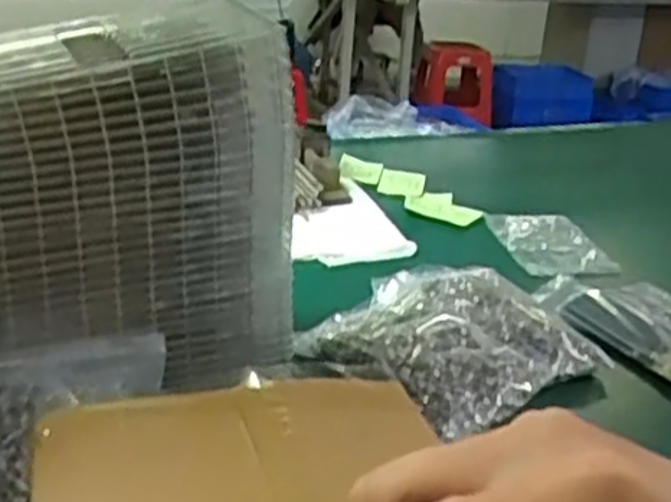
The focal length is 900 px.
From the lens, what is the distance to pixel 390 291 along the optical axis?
3.645 ft

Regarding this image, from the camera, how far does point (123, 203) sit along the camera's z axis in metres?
0.783

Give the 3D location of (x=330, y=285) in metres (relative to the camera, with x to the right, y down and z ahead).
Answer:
(-0.008, 0.052, 1.357)

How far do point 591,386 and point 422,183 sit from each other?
96.3 cm

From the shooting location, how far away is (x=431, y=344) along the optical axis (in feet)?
3.019

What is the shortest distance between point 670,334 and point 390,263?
0.415 metres

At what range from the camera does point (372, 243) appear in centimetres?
138.9

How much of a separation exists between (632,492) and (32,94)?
2.034 ft

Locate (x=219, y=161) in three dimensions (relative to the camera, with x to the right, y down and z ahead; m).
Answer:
(-0.105, -0.081, 0.813)

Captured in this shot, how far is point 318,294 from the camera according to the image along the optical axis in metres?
1.362

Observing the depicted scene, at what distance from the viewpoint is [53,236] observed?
0.753 meters

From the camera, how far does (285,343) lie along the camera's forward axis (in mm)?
924

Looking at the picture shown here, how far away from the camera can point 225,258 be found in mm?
869

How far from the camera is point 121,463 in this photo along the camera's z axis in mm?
366

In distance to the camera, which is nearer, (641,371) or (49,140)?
(49,140)

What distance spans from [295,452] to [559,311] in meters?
0.917

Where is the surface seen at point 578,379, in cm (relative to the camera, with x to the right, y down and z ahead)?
(27.0, 14.3, 100.8)

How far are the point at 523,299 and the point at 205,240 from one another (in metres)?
0.459

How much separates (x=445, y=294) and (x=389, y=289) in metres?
0.080

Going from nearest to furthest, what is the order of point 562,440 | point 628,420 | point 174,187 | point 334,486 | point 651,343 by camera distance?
point 562,440 → point 334,486 → point 174,187 → point 628,420 → point 651,343

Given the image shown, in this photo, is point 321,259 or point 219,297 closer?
point 219,297

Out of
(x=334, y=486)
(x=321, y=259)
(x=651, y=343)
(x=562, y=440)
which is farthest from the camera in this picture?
(x=321, y=259)
